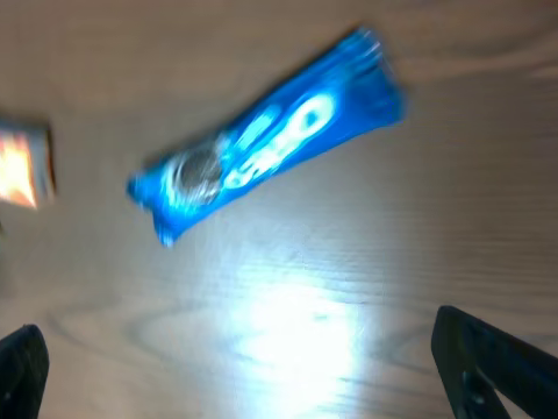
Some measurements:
the Oreo packet at [262, 133] axial distance ahead of gripper:
19 centimetres.
wrist-cam TCP alignment to the Oreo packet at [262, 133]:
Right 2 centimetres; up 1 centimetre.
